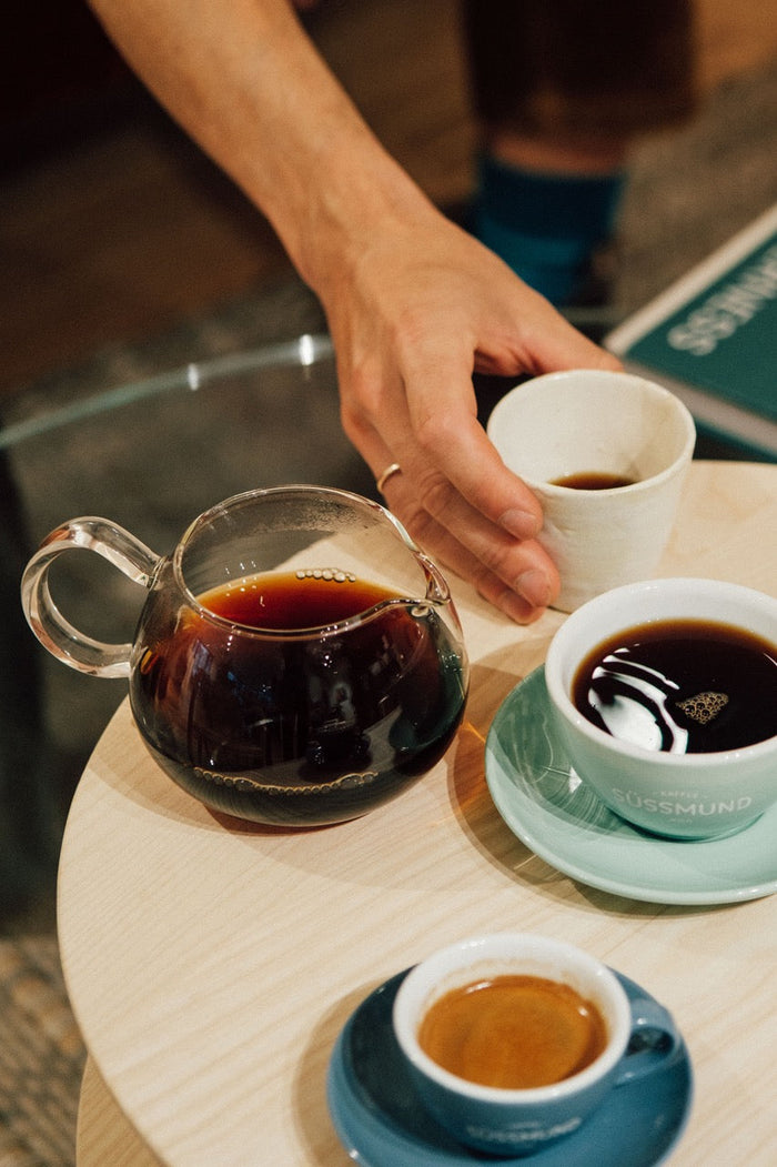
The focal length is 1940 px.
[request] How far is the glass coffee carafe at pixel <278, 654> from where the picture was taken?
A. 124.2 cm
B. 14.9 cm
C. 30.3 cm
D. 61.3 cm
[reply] D
